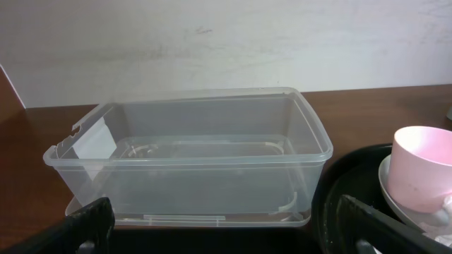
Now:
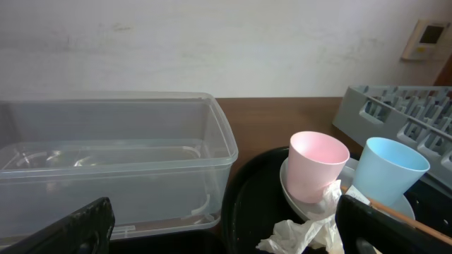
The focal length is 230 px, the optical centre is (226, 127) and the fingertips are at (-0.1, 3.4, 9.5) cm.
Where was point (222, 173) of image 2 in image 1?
[310, 171]
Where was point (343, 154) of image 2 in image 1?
out of view
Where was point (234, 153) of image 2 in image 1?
[329, 150]
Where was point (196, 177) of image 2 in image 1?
[281, 173]
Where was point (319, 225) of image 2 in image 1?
[448, 241]
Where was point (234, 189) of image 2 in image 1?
[324, 188]
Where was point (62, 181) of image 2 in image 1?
[161, 171]
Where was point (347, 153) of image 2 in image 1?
out of view
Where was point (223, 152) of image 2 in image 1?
[309, 148]
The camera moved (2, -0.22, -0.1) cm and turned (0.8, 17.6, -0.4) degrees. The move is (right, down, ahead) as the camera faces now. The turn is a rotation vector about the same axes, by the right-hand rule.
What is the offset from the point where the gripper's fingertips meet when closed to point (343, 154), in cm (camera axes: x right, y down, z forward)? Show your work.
Match in image 1: out of view, so can't triangulate
Depth by eye: about 30.7 cm
Right of the camera = (x - centre x) * depth / focal length = (343 - 226) * 30.7 / 230 = 15.6 cm
Down from the camera = (y - centre y) * depth / focal length = (154 - 127) * 30.7 / 230 = 3.6 cm
Offset = (right, down, depth) - fingertips = (15.6, 3.6, 30.7) - (-0.1, 3.4, 9.5) = (15.7, 0.2, 21.2) cm
Between the fingers? no
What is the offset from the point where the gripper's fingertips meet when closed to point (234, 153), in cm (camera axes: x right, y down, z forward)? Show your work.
Match in image 1: (329, 150)
Lens distortion: small
Without the rotation = (329, 150) rotated by (-0.8, -17.6, 0.4) degrees = (252, 152)
Disparity in x = 252 - 234 = 18 px
Pixels from centre = 252 - 226 = 26 px
Depth = (focal length * move right - pixels from centre * move ahead) / disparity = (230 * 2 - 26 * (-0.1)) / 18 = (460 - (-2.6)) / 18 = 462.6 / 18 = 25.7 cm
Right of the camera = (x - centre x) * depth / focal length = (234 - 226) * 25.7 / 230 = 0.9 cm
Down from the camera = (y - centre y) * depth / focal length = (153 - 127) * 25.7 / 230 = 2.9 cm
Offset = (right, down, depth) - fingertips = (0.9, 2.9, 25.7) - (-0.1, 3.4, 9.5) = (1.0, -0.5, 16.2) cm
Between the fingers? no
